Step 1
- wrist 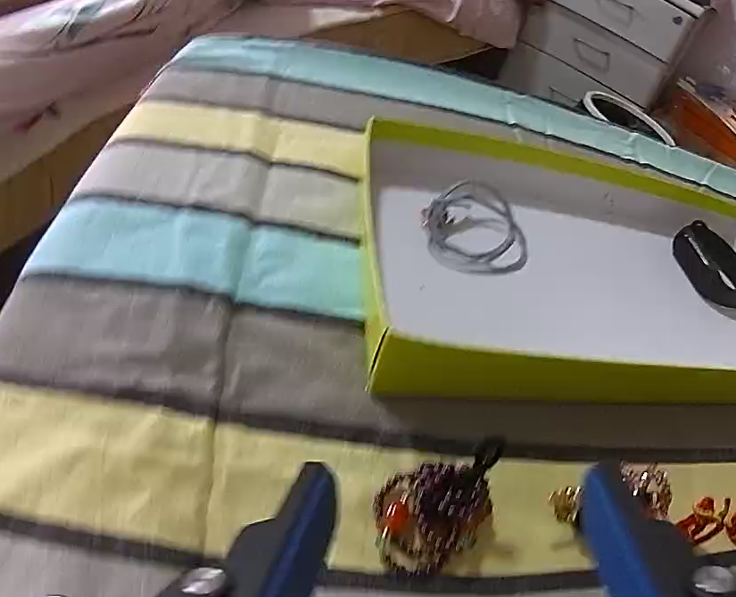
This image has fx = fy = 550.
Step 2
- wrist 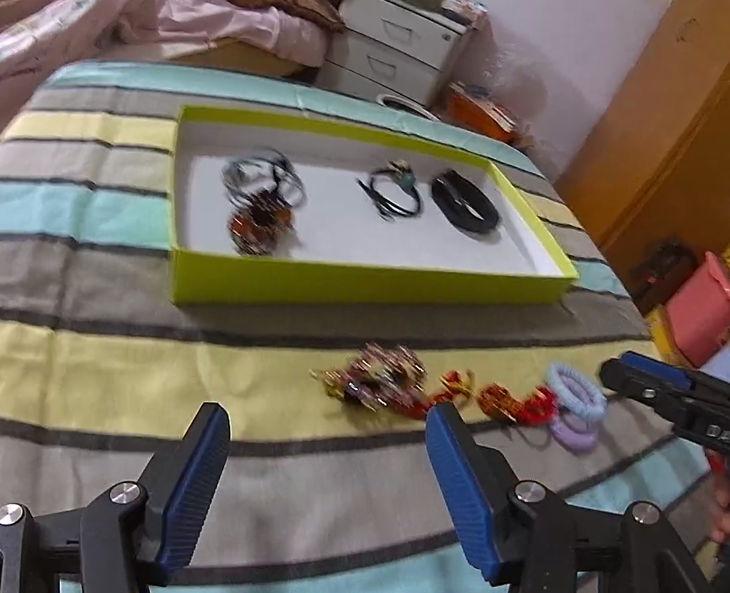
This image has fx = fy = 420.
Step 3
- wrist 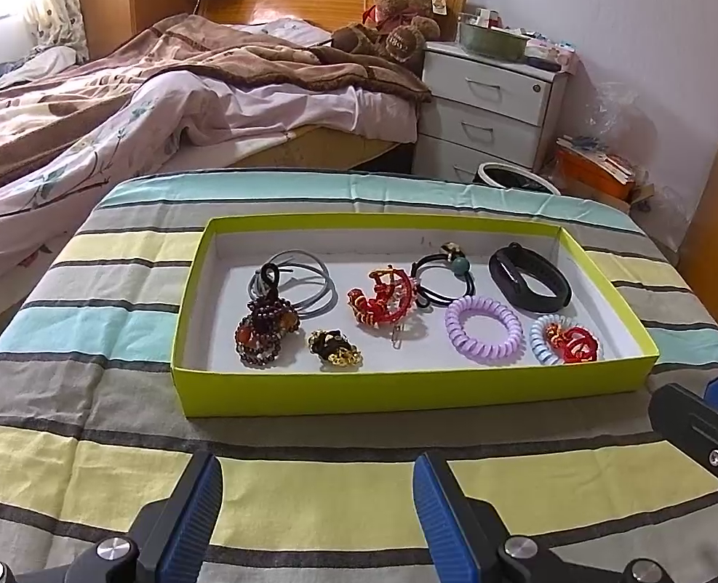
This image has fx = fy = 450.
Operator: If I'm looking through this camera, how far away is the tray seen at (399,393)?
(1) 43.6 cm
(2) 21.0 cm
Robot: 2
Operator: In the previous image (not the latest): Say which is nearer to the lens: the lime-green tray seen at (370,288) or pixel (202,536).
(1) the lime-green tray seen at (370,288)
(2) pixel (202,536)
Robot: 2
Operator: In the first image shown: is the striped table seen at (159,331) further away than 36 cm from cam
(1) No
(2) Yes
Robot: 1
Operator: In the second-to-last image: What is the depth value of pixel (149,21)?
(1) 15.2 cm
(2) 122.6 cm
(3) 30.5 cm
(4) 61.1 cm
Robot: 4
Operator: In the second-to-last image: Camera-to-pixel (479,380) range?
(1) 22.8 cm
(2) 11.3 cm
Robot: 1
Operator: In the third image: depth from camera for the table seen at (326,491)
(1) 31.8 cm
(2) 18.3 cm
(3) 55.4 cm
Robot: 2
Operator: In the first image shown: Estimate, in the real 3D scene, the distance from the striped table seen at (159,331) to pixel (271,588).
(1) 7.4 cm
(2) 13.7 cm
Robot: 2
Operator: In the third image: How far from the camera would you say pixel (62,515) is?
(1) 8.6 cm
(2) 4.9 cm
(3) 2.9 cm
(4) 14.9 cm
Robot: 4
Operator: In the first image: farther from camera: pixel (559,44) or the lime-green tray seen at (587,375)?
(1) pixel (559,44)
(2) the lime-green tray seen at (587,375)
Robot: 1
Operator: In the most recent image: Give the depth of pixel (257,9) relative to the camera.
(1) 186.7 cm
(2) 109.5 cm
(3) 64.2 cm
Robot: 1
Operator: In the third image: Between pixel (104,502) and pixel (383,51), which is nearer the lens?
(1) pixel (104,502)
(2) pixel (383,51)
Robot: 1
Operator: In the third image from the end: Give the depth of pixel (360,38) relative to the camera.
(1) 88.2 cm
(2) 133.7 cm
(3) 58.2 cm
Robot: 1
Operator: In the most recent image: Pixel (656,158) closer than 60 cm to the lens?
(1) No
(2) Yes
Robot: 1
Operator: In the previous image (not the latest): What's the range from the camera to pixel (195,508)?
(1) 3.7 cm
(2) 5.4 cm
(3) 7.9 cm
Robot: 3
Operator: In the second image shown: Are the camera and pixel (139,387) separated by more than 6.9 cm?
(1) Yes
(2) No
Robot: 1
